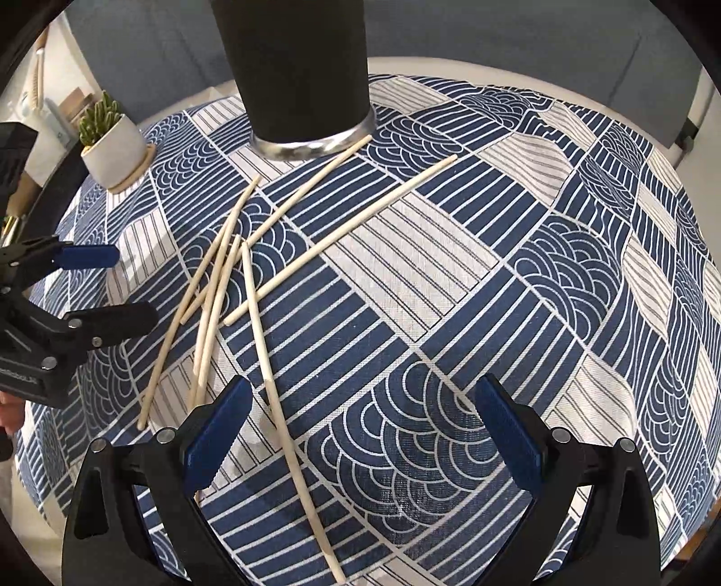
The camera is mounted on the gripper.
Input: So how far away from us is the surface at (124, 241) in this picture?
Output: 177 millimetres
Input: How far away from the viewer does the surface at (540, 129) sit?
Output: 193 millimetres
Input: Give me the range from the camera to the surface at (135, 343).
Output: 138 millimetres
Input: Tell me the distance from the viewpoint to the surface at (476, 346).
Output: 127 millimetres
Input: In this picture, how far from the camera is the surface at (286, 98)?
Output: 149 millimetres
Input: So how far away from us is the surface at (562, 293) in this picture?
Output: 134 millimetres
